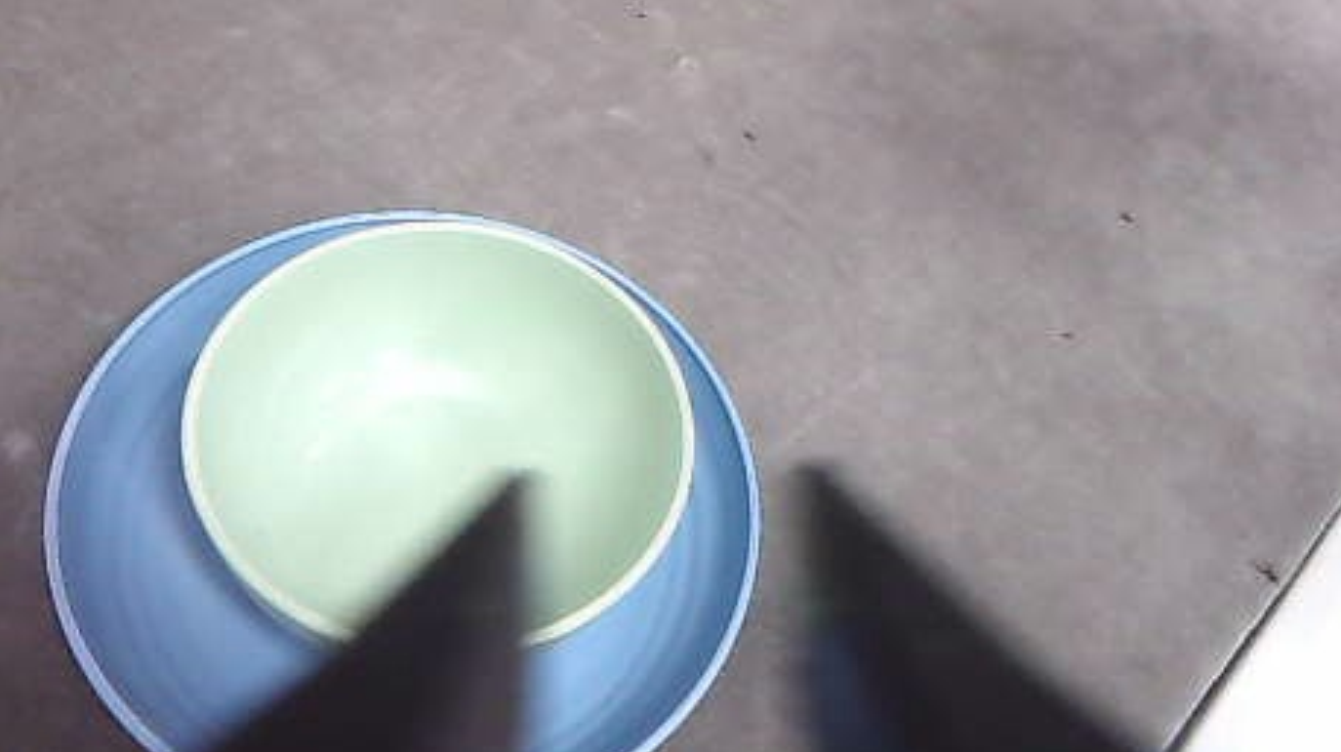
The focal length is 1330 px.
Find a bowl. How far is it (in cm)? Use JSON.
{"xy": [417, 361], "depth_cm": 41.6}
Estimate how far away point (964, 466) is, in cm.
45.7
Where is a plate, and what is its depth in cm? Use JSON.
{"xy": [182, 653], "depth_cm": 32.9}
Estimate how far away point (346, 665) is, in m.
0.088
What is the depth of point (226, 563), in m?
0.339
